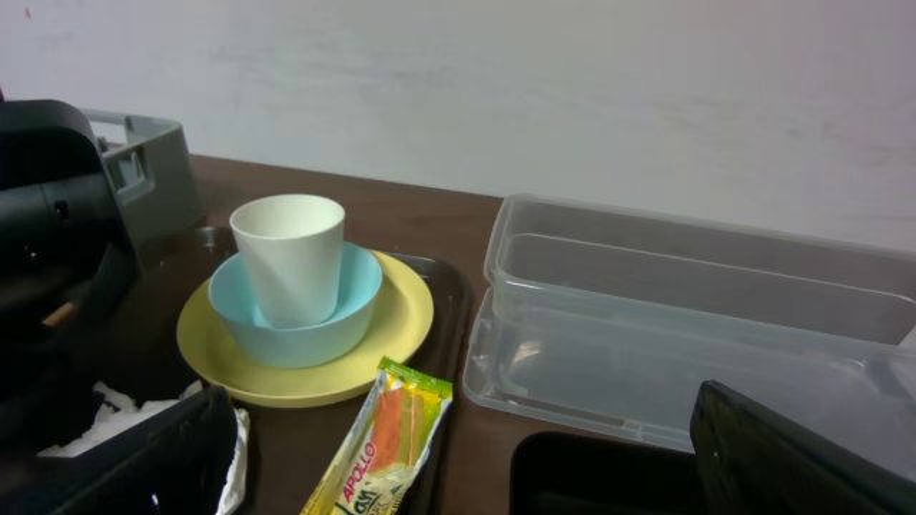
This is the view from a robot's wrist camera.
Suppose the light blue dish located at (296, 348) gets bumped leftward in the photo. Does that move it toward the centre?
no

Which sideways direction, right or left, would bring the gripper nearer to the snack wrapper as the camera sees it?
left

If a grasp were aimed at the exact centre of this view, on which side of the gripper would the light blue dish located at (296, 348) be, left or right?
left

